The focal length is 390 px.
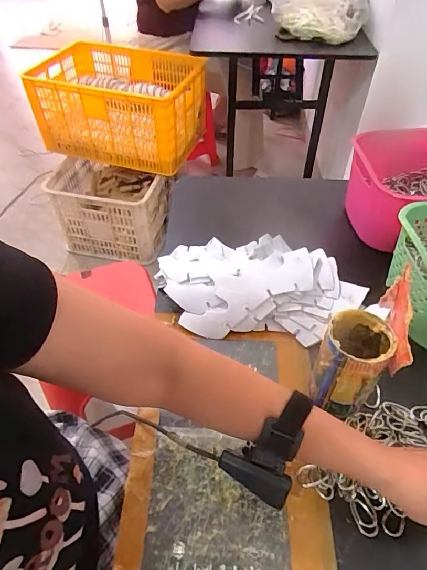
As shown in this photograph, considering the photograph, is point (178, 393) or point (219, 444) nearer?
point (178, 393)

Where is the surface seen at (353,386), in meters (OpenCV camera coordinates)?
(0.142, 0.102, 0.396)

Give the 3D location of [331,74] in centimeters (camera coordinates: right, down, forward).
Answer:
(41.4, -73.8, 137.3)

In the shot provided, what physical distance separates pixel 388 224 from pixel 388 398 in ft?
0.86

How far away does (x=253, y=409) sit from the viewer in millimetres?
351

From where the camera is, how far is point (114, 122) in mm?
1453

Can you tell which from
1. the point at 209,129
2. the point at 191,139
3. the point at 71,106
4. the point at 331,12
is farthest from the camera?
the point at 209,129

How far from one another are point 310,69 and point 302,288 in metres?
1.06

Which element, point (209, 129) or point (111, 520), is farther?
point (209, 129)

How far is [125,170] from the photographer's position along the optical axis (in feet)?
5.84

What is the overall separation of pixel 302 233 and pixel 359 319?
0.35m

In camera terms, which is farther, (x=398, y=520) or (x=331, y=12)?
(x=331, y=12)

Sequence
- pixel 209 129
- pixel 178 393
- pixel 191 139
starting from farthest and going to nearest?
pixel 209 129 > pixel 191 139 > pixel 178 393

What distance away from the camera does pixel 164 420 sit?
1.484 feet

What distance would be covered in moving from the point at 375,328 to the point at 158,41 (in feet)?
5.60

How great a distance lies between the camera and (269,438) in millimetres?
348

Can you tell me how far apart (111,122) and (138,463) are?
1.34 meters

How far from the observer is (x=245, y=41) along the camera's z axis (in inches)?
57.83

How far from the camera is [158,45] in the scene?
166.9 centimetres

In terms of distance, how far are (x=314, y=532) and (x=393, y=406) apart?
6.66 inches

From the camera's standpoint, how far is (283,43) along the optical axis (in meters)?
1.36

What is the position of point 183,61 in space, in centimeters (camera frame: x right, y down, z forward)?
(-11.8, -88.9, 155.4)

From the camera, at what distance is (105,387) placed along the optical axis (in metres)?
0.33
